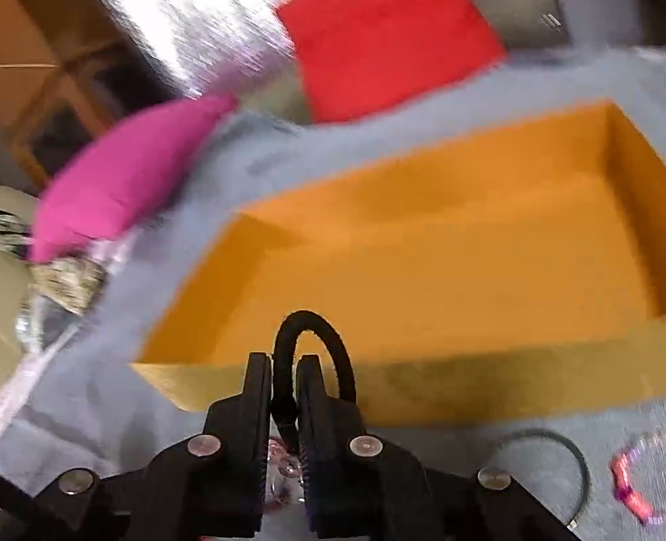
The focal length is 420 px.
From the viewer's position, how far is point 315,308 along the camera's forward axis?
1.102 ft

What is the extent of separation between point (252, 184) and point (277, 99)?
0.508 m

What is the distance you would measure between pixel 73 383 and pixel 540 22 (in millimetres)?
1099

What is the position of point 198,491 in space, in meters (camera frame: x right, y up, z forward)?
(-0.024, -0.042, 0.067)

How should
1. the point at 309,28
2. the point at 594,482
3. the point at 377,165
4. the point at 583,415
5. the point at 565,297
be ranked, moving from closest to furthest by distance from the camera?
the point at 594,482
the point at 583,415
the point at 565,297
the point at 377,165
the point at 309,28

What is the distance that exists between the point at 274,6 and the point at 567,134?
32.06 inches

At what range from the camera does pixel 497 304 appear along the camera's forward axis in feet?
0.806

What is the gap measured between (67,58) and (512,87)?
98.2cm

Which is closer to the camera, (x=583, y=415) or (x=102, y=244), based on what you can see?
(x=583, y=415)

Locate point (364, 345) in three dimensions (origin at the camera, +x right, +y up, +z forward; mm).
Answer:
(22, -51, 279)

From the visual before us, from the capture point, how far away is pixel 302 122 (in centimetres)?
104.0

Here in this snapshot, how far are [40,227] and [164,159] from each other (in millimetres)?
304

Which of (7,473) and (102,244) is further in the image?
(102,244)

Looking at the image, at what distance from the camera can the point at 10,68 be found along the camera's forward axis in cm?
77.0

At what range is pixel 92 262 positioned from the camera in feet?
2.291

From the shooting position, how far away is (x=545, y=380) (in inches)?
6.35

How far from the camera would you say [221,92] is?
0.994 meters

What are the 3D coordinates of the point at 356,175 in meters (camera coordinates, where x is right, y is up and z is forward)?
(0.022, 0.082, 0.356)

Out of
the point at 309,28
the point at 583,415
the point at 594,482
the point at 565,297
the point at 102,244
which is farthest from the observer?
the point at 309,28

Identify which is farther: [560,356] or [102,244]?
[102,244]

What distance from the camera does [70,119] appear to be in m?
0.871

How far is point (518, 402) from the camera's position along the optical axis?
177 mm

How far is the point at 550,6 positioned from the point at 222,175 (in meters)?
0.797
